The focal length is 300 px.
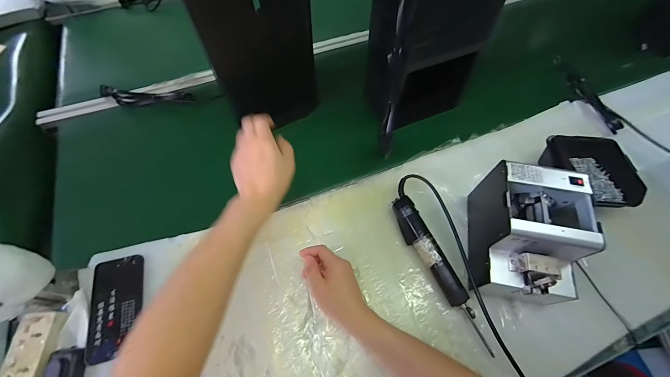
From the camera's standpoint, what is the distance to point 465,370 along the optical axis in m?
0.41

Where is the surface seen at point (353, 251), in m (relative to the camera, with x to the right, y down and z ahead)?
(0.034, 0.114, 0.533)

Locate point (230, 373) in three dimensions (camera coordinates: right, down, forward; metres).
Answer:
(-0.156, 0.277, 0.444)

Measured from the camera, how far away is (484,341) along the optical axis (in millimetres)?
455

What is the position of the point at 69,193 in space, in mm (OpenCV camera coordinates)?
(-528, 10, 589)

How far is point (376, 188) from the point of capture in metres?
0.59

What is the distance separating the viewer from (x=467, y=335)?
0.47m

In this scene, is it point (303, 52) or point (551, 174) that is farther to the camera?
point (303, 52)

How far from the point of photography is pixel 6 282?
1.279 feet

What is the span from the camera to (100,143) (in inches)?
25.20

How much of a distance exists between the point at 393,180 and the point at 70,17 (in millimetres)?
1086

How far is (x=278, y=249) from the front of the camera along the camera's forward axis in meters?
0.53

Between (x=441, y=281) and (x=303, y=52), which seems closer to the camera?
(x=441, y=281)

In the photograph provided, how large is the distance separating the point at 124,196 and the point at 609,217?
100.3cm

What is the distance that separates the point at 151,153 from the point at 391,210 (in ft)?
1.87

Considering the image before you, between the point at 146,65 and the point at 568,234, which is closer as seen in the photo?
the point at 568,234

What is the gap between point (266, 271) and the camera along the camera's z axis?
1.684ft

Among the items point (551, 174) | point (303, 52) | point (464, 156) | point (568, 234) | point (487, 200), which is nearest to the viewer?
point (568, 234)

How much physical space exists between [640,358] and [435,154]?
0.79 m

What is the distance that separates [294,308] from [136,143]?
0.53m

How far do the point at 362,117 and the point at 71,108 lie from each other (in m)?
0.71

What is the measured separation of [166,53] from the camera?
85.7 cm

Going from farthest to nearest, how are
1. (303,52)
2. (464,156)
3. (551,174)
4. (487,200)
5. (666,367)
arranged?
(666,367) → (464,156) → (303,52) → (487,200) → (551,174)
